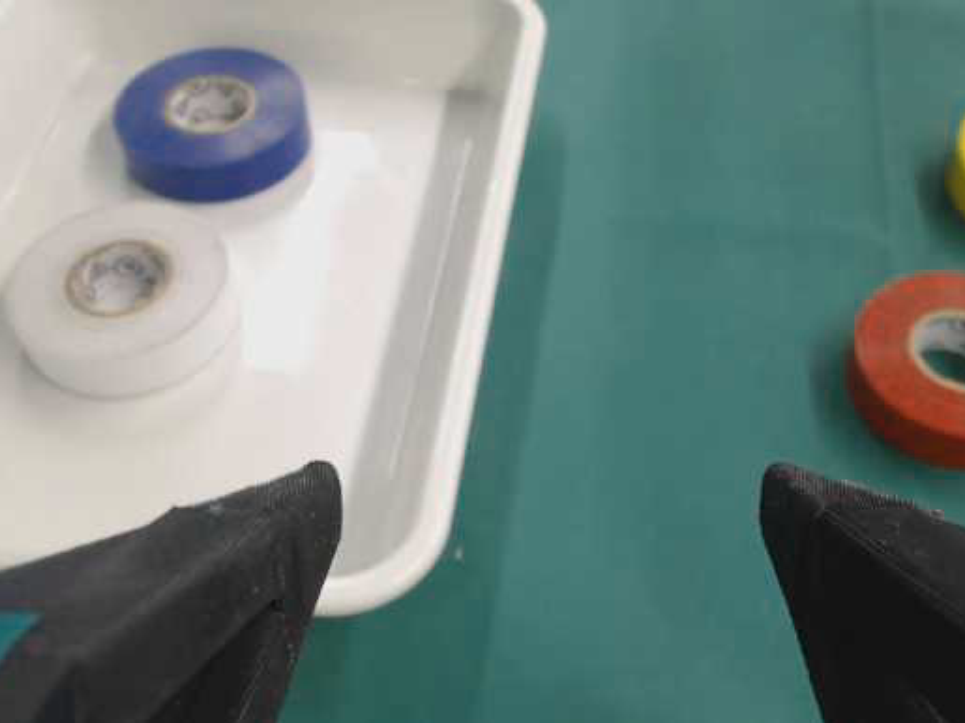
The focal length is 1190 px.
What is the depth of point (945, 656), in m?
0.108
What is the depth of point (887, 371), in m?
0.404
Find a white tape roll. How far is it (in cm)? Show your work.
Position in the image: (118, 304)
Edges: (13, 327), (225, 276)
Span in the image = sqrt((225 - 13)**2 + (327 - 276)**2) = 218 px
True span ~ 7.2 cm
Distance from the camera = focal length * true span / span in the image = 1190 * 7.2 / 218 = 39.3 cm
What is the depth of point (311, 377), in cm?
42.1
